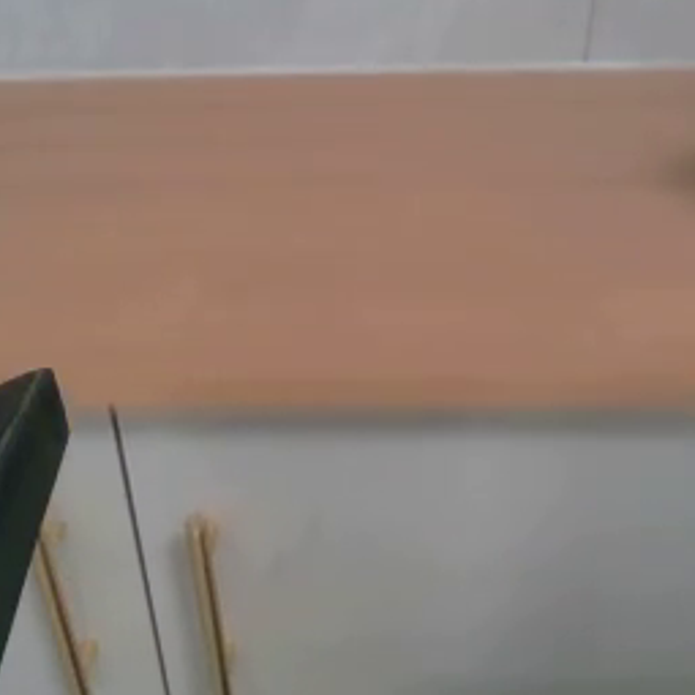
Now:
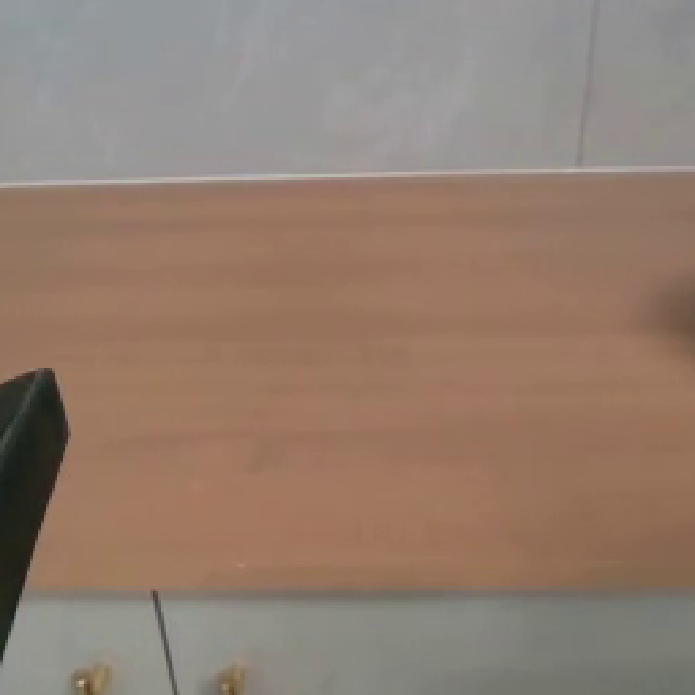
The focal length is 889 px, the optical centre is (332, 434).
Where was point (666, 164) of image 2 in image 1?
[677, 64]
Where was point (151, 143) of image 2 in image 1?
[132, 35]
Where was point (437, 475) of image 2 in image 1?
[436, 299]
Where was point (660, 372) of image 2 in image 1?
[681, 219]
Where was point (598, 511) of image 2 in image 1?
[618, 329]
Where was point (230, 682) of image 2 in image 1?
[201, 540]
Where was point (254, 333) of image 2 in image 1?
[236, 190]
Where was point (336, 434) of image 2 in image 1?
[324, 268]
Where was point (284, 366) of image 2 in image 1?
[268, 214]
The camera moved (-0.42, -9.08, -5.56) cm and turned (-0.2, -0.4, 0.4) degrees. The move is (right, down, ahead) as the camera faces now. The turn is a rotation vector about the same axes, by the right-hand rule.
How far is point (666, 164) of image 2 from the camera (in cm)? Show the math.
Same point in image 1: (677, 64)
Lens distortion: small
With the camera's turn undone = (677, 64) rotated by (0.2, 0.4, -0.4) degrees = (682, 57)
Disparity in y = 57 - 164 = -107 px
Pixels from centre = 57 - 434 = -377 px
Depth = (focal length * move down - pixels from centre * move ahead) / disparity = (889 * (-9.08) - (-377) * (-5.56)) / (-107) = (-8072.12 - 2096.12) / (-107) = -10168.24 / (-107) = 95.0 cm
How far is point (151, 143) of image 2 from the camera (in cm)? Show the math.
Same point in image 1: (132, 35)
Lens distortion: small
With the camera's turn undone = (132, 35) rotated by (0.2, 0.4, -0.4) degrees = (135, 33)
Disparity in y = 33 - 143 = -110 px
Pixels from centre = 33 - 434 = -401 px
Depth = (focal length * move down - pixels from centre * move ahead) / disparity = (889 * (-9.08) - (-401) * (-5.56)) / (-110) = (-8072.12 - 2229.56) / (-110) = -10301.68 / (-110) = 93.7 cm
